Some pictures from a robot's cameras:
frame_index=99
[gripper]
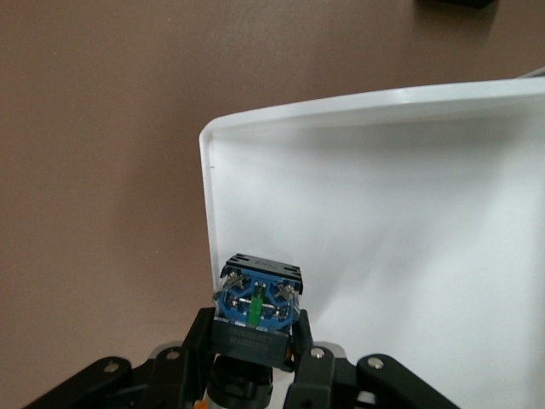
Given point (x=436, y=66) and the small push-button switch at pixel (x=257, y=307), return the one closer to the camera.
Looks like the small push-button switch at pixel (x=257, y=307).
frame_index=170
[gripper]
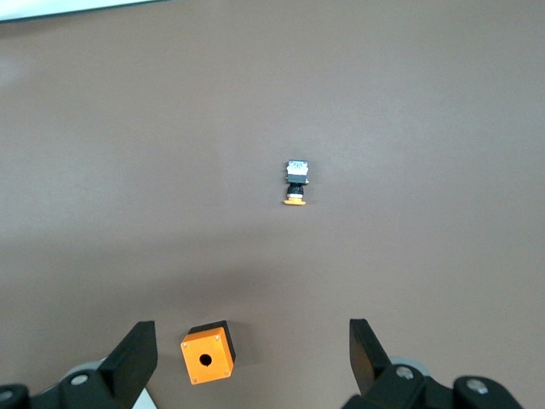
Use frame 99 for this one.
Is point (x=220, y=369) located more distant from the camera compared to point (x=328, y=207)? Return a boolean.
false
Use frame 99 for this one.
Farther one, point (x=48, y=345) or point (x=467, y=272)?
My answer is point (x=48, y=345).
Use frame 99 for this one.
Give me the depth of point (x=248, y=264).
It's about 15.5 cm away.
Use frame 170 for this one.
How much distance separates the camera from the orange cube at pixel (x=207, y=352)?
56.8 cm or so.
